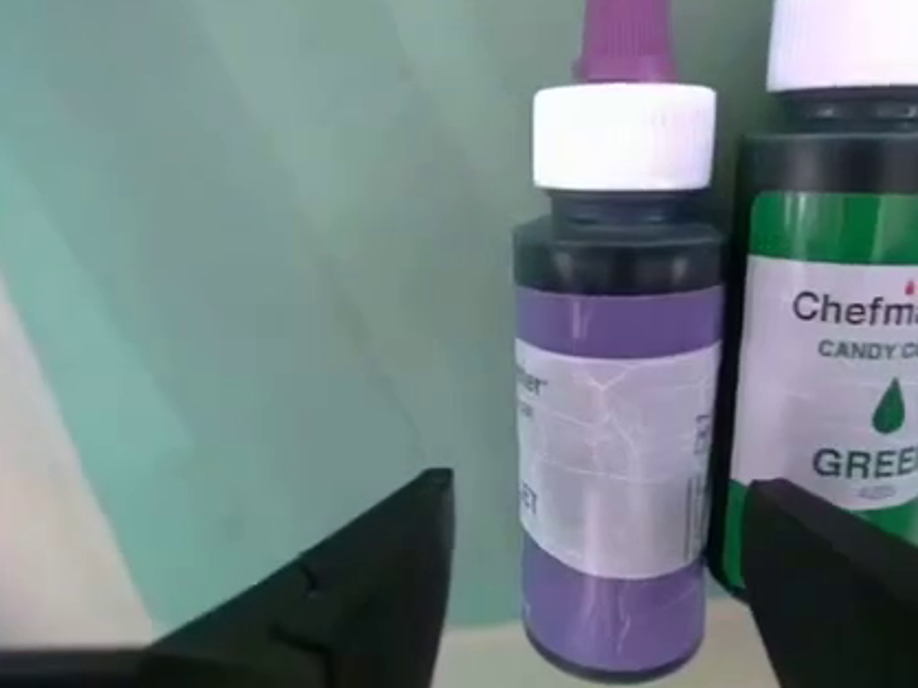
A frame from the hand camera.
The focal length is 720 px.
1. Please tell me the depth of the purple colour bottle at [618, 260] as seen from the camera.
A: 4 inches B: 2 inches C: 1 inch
A: 4 inches
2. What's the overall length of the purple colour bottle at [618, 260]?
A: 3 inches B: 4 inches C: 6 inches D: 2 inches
B: 4 inches
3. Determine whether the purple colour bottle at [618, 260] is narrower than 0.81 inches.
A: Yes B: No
B: No
